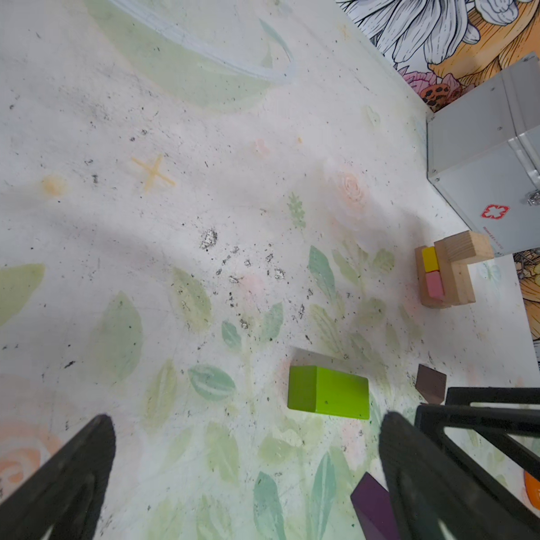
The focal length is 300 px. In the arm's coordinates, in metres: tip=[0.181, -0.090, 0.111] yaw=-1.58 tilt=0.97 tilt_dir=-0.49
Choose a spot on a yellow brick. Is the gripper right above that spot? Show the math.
Yellow brick: at (429, 255)
Going straight down, the gripper lands at: (143, 410)
Offset right in the image ~ 0.337 m
Offset up in the image ~ 0.153 m
Image right, in the arm's axes = (cos(yaw), sin(yaw)) = (cos(-1.58), sin(-1.58)) = (-0.009, -1.000)
Image up, in the arm's axes = (-sin(yaw), cos(yaw)) = (1.000, -0.009)
Move = offset right * image right + offset up * image up = 0.337 * (-0.009, -1.000) + 0.153 * (1.000, -0.009) = (0.150, -0.338) m
Goal = tip + move = (0.181, -0.090) + (0.150, -0.338) = (0.331, -0.428) m
Distance to move = sqrt(0.150**2 + (-0.338)**2) = 0.370 m
Lined up (within 0.02 m)? 0.370 >= 0.02, so no
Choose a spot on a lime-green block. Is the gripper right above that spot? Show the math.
Lime-green block: at (324, 390)
Going straight down, the gripper lands at: (143, 410)
Offset right in the image ~ 0.119 m
Offset up in the image ~ 0.008 m
Image right, in the arm's axes = (cos(yaw), sin(yaw)) = (cos(-1.58), sin(-1.58)) = (-0.009, -1.000)
Image up, in the arm's axes = (-sin(yaw), cos(yaw)) = (1.000, -0.009)
Move = offset right * image right + offset up * image up = 0.119 * (-0.009, -1.000) + 0.008 * (1.000, -0.009) = (0.007, -0.119) m
Goal = tip + move = (0.181, -0.090) + (0.007, -0.119) = (0.188, -0.209) m
Distance to move = sqrt(0.007**2 + (-0.119)**2) = 0.119 m
Lined up (within 0.02 m)? 0.119 >= 0.02, so no
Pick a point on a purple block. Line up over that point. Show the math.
Purple block: at (369, 497)
Going straight down, the gripper lands at: (143, 410)
Offset right in the image ~ 0.187 m
Offset up in the image ~ -0.068 m
Image right, in the arm's axes = (cos(yaw), sin(yaw)) = (cos(-1.58), sin(-1.58)) = (-0.009, -1.000)
Image up, in the arm's axes = (-sin(yaw), cos(yaw)) = (1.000, -0.009)
Move = offset right * image right + offset up * image up = 0.187 * (-0.009, -1.000) + (-0.068) * (1.000, -0.009) = (-0.070, -0.186) m
Goal = tip + move = (0.181, -0.090) + (-0.070, -0.186) = (0.111, -0.276) m
Distance to move = sqrt((-0.070)**2 + (-0.186)**2) = 0.199 m
Lined up to begin with (within 0.02 m)? 0.199 >= 0.02, so no
